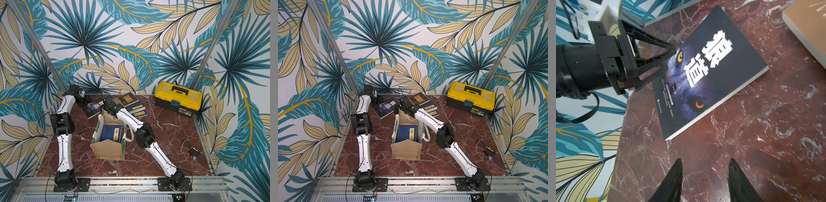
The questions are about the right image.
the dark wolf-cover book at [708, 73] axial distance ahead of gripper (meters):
0.124
